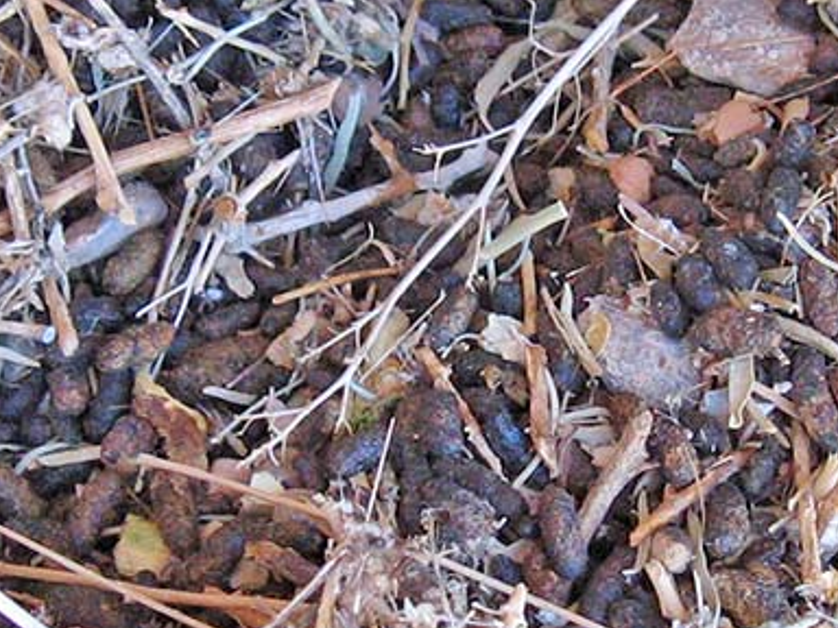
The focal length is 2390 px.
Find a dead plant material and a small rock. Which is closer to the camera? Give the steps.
Dead plant material: at (616, 474), depth ≈ 24.7 cm
Small rock: at (743, 40), depth ≈ 27.5 cm
Compare the depths: 24.7 < 27.5
Closer: dead plant material
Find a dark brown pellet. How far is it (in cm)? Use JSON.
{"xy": [815, 400], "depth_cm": 24.8}
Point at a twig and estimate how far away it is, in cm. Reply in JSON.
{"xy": [147, 592], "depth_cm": 24.6}
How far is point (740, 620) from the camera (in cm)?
23.9
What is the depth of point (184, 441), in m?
0.259
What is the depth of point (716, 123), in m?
0.271
